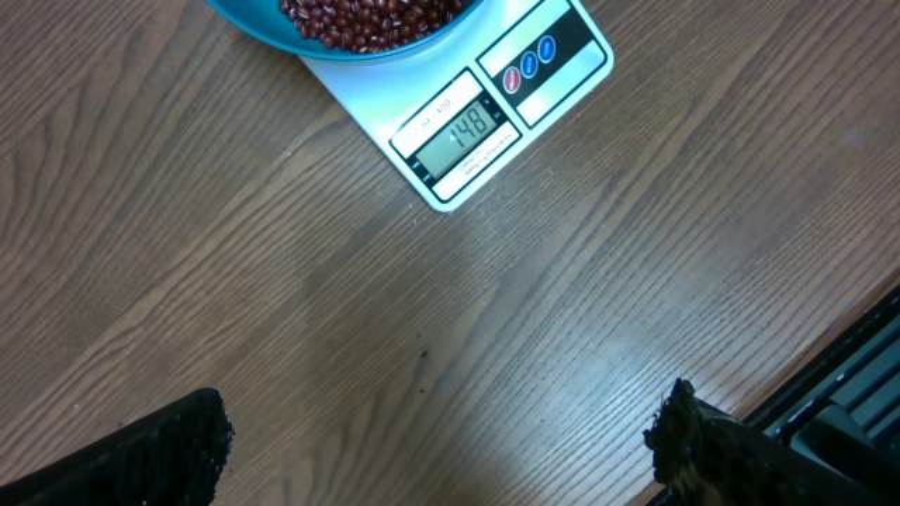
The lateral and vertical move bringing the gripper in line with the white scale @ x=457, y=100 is 0.00 m to the right and 0.03 m up.
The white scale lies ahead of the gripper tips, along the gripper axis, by 0.23 m.
